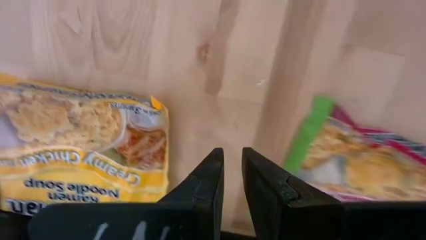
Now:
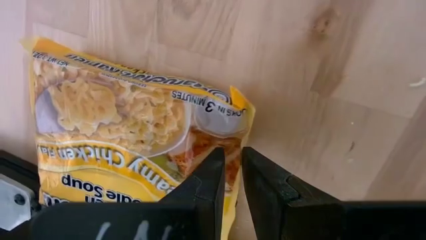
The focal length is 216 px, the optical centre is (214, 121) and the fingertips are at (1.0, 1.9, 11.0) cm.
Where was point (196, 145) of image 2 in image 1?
[132, 138]
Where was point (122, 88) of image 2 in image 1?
[72, 105]
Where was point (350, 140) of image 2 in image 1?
[234, 121]
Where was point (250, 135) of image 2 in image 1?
[169, 127]
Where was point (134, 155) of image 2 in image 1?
[87, 152]
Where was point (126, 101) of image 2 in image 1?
[76, 114]
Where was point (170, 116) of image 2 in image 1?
[111, 120]
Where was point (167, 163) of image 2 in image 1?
[113, 153]
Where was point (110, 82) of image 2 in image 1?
[62, 101]
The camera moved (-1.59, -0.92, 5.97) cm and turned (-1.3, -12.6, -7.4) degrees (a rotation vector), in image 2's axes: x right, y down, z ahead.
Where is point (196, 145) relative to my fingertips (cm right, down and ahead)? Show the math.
In image 1: (132, 138)
Lens distortion: small
Without the rotation = (132, 138) rotated by (1.3, 12.6, 7.4) degrees = (182, 125)
Shift in y = 125 - 145 = -20 px
Pixels from centre = 125 - 121 = 4 px
Depth = (focal length × move down - pixels from centre × move ahead) / shift = (216 × (-0.92) - 4 × 5.97) / (-20) = (-198.72 - 23.88) / (-20) = -222.6 / (-20) = 11.1 cm
Right of the camera = (x - centre x) × depth / focal length = (196 - 214) × 11.1 / 216 = -0.9 cm
Down from the camera = (y - centre y) × depth / focal length = (145 - 121) × 11.1 / 216 = 1.2 cm
Offset = (right, down, depth) - fingertips = (-0.9, 1.2, 11.1) - (1.0, 1.9, 11.0) = (-1.9, -0.7, 0.1) cm
Between the fingers? yes
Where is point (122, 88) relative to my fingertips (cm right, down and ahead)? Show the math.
In image 1: (72, 105)
Lens distortion: small
Without the rotation = (72, 105) rotated by (1.3, 12.6, 7.4) degrees = (135, 89)
Shift in x = 135 - 122 = 13 px
Pixels from centre = 135 - 214 = -79 px
Depth = (focal length × move right - pixels from centre × move ahead) / shift = (216 × (-1.59) - (-79) × 5.97) / 13 = (-343.44 - (-471.63)) / 13 = 128.19 / 13 = 9.9 cm
Right of the camera = (x - centre x) × depth / focal length = (122 - 214) × 9.9 / 216 = -4.2 cm
Down from the camera = (y - centre y) × depth / focal length = (88 - 121) × 9.9 / 216 = -1.5 cm
Offset = (right, down, depth) - fingertips = (-4.2, -1.5, 9.9) - (1.0, 1.9, 11.0) = (-5.2, -3.4, -1.1) cm
Between the fingers? no
